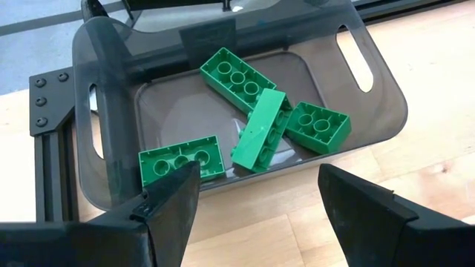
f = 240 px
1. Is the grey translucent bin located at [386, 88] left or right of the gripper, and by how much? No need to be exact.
right: 85 millimeters
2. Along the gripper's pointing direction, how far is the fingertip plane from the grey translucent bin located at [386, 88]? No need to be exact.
60 millimeters
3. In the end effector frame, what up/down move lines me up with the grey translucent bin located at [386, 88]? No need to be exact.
up: 31 millimeters
